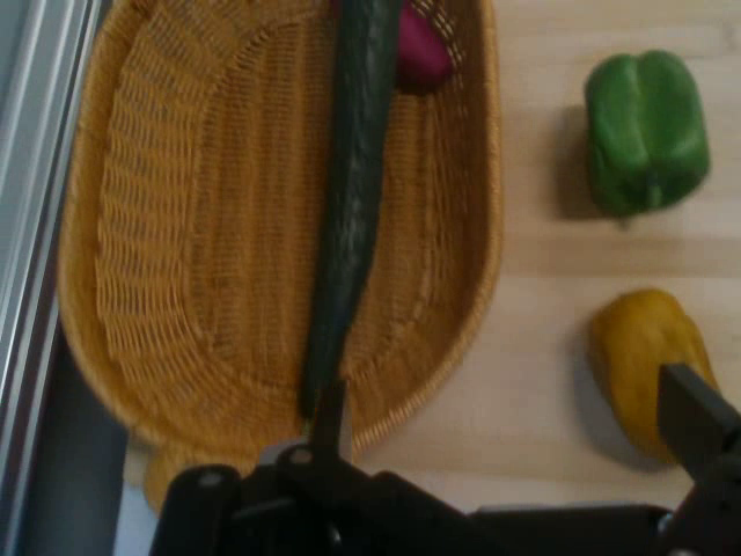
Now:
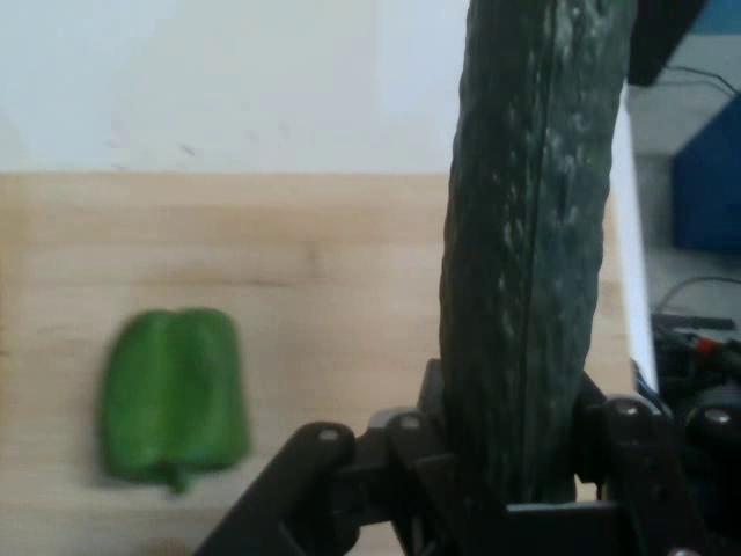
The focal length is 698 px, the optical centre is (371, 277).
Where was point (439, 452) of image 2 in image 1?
out of view
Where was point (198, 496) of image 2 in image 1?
[645, 225]
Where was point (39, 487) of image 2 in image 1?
[511, 218]
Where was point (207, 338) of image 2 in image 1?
[677, 69]
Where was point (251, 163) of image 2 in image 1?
out of view
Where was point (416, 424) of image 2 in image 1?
out of view
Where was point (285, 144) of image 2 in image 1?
out of view
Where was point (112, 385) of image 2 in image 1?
[600, 107]
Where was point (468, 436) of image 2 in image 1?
out of view
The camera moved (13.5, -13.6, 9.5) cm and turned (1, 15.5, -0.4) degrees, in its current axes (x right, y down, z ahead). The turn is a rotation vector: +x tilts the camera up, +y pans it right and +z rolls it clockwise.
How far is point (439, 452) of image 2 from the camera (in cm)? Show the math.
In image 1: out of view, so can't triangulate
Depth ~ 12.8 cm
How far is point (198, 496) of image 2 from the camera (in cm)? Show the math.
In image 1: (645, 225)
Lens distortion: small
With the camera's turn undone = (645, 225) rotated by (-1, -15.5, 0.4) degrees = (444, 241)
Disparity in y = 241 - 496 = -255 px
Pixels from centre = 241 - 277 = -36 px
Depth = (focal length * move down - pixels from centre * move ahead) / disparity = (698 * (-13.6) - (-36) * 9.5) / (-255) = (-9492.8 - (-342)) / (-255) = -9150.8 / (-255) = 35.9 cm
